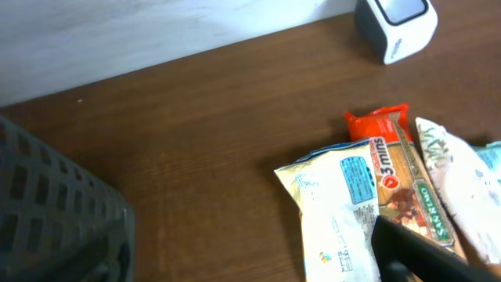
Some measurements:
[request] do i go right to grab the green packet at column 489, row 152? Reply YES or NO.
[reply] YES
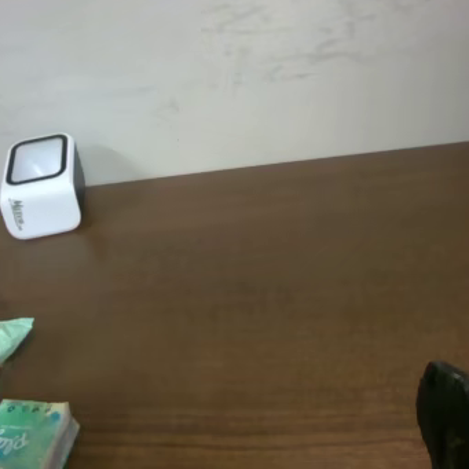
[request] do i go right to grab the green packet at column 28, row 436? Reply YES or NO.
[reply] NO
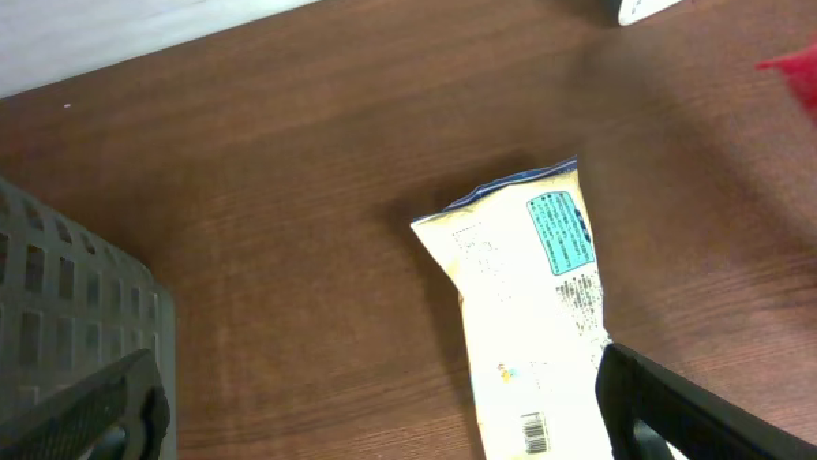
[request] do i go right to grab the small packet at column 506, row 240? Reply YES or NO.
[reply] YES
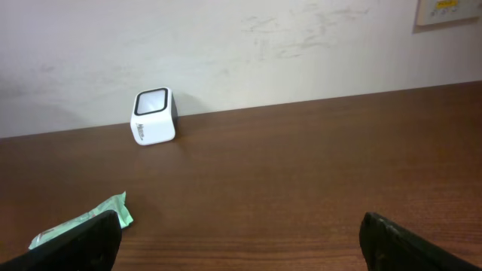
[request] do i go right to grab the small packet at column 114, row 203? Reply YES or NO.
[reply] NO
